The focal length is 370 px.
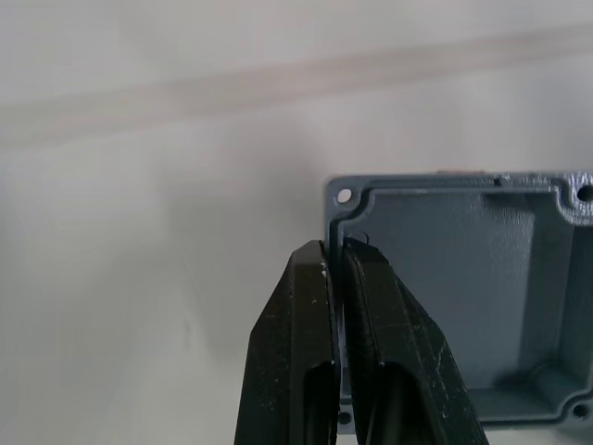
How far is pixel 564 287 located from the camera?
0.104 metres

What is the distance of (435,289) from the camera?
0.338 feet

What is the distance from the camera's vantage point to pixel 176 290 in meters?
0.165

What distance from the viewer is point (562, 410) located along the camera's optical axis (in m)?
0.097

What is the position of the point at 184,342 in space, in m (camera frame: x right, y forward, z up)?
(-0.050, 0.159, -0.053)

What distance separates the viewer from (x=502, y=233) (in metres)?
0.100

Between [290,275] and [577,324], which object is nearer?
[290,275]

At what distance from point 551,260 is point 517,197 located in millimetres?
22

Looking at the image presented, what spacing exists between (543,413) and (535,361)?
0.048 ft

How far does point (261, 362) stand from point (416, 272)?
0.058 metres

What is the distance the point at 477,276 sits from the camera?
0.102 m

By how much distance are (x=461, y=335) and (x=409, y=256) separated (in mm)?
29

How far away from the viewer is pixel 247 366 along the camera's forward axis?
59 mm

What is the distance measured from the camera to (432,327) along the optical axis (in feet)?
0.208

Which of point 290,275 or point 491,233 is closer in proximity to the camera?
point 290,275

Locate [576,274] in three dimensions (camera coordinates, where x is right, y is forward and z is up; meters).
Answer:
(0.080, 0.103, -0.015)

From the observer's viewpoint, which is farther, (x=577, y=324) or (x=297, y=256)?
(x=577, y=324)

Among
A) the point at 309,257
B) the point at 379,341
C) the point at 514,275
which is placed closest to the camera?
the point at 379,341

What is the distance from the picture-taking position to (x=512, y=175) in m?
0.087

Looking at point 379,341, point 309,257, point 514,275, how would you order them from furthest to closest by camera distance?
point 514,275 → point 309,257 → point 379,341

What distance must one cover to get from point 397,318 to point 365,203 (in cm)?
3.2

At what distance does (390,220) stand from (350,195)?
1.8 cm

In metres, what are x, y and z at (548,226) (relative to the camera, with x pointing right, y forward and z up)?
(0.070, 0.101, -0.002)
